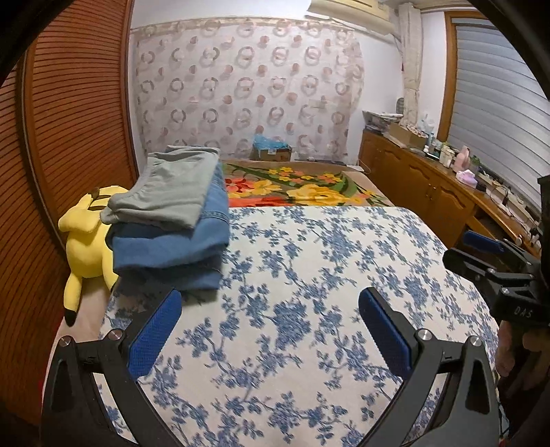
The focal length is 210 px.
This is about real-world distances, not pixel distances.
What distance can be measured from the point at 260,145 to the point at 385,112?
134.9cm

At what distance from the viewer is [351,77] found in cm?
151.8

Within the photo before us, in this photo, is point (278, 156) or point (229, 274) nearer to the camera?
point (229, 274)

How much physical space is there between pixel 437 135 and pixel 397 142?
437mm

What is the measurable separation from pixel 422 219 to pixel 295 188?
968 mm

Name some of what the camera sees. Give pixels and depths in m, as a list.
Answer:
- blue-flowered cover [309, 261]: 0.331 m
- yellow plush toy [88, 241]: 0.406 m
- bright floral blanket [303, 187]: 1.126 m

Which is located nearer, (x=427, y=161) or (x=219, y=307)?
(x=219, y=307)

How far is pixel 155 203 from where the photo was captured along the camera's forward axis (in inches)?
9.26

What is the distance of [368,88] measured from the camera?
5.174ft

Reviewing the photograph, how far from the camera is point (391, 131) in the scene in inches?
59.42

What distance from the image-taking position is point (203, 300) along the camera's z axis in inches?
10.33

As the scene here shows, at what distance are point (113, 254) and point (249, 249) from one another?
210 millimetres

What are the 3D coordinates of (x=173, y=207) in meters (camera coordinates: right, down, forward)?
(-0.115, -0.029, 0.237)

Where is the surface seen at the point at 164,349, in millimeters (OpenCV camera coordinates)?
(-122, 138, 198)

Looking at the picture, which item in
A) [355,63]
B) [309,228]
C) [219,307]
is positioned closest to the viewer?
[219,307]

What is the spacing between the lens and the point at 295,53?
138.0 cm

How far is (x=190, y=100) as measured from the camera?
156.5cm

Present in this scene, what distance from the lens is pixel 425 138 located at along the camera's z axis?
1289 millimetres
